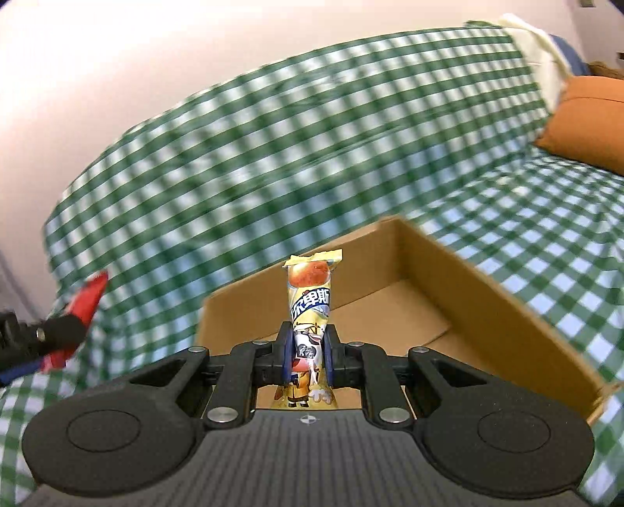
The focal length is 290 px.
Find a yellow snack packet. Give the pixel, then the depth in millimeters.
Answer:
(311,300), 140 millimeters

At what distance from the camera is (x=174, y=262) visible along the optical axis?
57.0cm

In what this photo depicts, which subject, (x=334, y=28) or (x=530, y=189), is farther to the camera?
(x=334, y=28)

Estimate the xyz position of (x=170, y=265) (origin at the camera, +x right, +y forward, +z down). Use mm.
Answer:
(-294, 570, 8)

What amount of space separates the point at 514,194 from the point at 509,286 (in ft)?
0.970

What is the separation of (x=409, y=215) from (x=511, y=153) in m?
0.368

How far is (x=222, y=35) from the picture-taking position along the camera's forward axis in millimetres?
569

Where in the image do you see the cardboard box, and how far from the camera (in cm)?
[429,281], 34.4 cm

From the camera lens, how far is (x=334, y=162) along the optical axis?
575 millimetres

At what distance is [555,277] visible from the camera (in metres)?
0.322

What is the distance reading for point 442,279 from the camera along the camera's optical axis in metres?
0.305

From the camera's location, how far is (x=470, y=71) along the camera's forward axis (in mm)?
561

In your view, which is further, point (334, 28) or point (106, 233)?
point (334, 28)

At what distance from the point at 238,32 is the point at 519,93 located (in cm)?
81.5

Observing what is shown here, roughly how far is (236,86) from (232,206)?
0.263 m

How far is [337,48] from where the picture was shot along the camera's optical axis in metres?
0.533

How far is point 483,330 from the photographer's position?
0.806 ft

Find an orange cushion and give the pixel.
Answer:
[588, 121]

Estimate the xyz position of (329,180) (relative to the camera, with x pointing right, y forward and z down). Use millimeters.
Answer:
(41, 580, -165)

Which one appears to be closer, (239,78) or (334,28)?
(239,78)
